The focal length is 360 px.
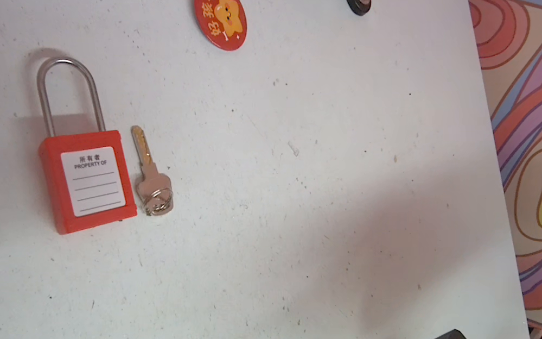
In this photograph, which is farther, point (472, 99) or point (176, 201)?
point (472, 99)

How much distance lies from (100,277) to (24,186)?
0.060 m

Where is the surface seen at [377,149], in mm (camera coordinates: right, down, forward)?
(108, -17, 408)

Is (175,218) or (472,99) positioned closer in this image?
(175,218)

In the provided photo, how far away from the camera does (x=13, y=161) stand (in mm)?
169

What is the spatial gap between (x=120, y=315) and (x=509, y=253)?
637mm

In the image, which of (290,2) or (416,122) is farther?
(416,122)

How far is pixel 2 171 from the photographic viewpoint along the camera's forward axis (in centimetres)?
16.4

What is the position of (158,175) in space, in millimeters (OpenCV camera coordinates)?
(-72, 4, 222)

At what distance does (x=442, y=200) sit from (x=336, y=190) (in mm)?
215

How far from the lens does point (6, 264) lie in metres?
0.158

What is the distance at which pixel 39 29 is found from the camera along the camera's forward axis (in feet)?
0.620

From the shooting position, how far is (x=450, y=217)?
1.654 feet

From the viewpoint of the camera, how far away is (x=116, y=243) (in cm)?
19.8

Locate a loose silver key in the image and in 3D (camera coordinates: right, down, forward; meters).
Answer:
(151, 175), at (-0.075, 0.004, 0.218)

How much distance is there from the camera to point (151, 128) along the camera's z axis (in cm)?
22.6

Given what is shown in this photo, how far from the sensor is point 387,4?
471 mm

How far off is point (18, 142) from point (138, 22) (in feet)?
0.346
